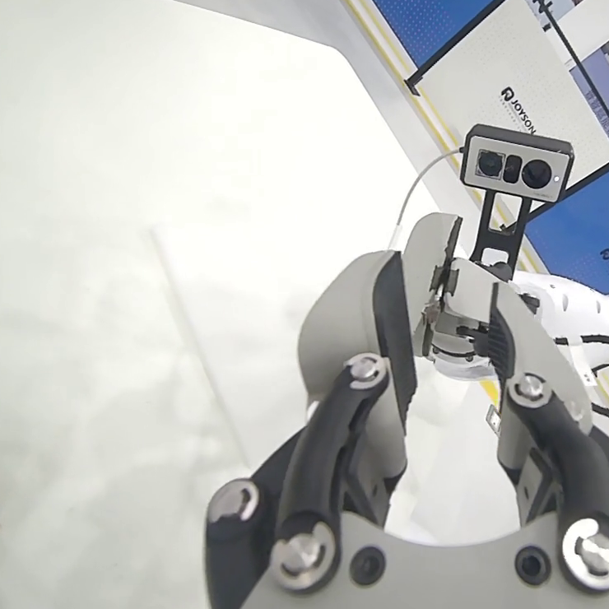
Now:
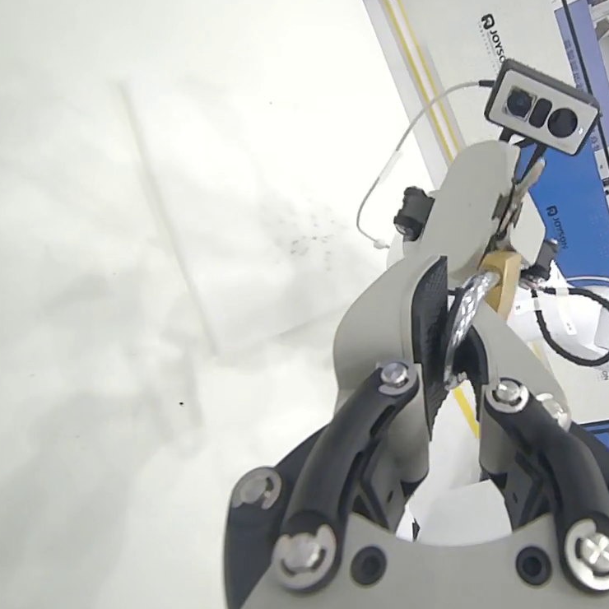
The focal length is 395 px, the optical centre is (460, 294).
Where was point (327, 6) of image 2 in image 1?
[340, 118]
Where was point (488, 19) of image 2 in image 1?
[507, 92]
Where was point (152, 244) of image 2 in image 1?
[178, 358]
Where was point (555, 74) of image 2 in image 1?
[582, 124]
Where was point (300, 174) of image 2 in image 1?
[323, 270]
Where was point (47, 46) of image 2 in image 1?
[78, 203]
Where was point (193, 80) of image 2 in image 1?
[215, 206]
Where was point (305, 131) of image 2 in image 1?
[326, 229]
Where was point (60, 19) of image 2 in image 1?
[89, 178]
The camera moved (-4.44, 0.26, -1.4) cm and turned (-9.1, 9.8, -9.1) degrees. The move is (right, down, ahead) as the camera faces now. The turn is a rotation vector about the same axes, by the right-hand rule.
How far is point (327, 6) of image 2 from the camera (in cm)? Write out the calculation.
In image 1: (340, 118)
Lens distortion: too large to triangulate
Depth by eye ≈ 53.1 cm
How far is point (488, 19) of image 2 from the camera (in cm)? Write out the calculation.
In image 1: (507, 92)
Lens distortion: too large to triangulate
Depth by eye ≈ 267.3 cm
